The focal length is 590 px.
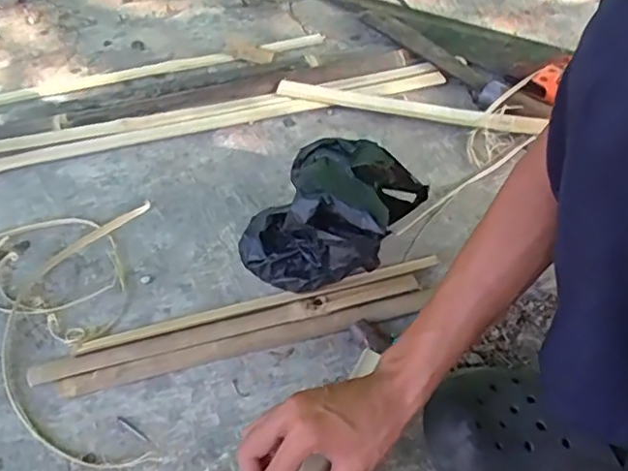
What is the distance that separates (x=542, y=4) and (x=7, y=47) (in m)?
0.920

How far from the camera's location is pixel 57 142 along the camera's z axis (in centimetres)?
81.1

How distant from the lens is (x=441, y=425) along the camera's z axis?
1.725 ft

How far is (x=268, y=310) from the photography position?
2.137 ft

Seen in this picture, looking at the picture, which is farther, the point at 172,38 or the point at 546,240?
the point at 172,38

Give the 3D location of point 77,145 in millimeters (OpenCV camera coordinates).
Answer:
(-321, -122, 813)

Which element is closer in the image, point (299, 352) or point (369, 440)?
point (369, 440)

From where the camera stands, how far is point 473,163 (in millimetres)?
798

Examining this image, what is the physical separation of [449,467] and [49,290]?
1.533 feet

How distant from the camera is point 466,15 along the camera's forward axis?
39.75 inches

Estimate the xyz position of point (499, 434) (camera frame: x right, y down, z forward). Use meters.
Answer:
(0.164, 0.175, 0.522)

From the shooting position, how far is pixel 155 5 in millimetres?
1022

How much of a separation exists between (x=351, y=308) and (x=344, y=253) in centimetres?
8.6

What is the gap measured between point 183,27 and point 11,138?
338 millimetres

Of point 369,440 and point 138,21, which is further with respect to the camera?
point 138,21

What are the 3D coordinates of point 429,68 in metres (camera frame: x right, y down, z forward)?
(0.180, -0.260, 0.910)

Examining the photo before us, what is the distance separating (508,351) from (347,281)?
195 mm

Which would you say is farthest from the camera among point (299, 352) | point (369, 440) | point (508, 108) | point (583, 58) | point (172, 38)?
point (172, 38)

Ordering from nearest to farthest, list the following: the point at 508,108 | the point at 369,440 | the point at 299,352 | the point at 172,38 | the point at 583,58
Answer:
the point at 583,58, the point at 369,440, the point at 299,352, the point at 508,108, the point at 172,38

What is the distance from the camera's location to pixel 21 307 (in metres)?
0.661

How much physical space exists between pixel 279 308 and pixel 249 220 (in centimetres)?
13.9

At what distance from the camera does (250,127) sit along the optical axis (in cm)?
84.5

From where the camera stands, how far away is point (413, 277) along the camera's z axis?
0.671 m
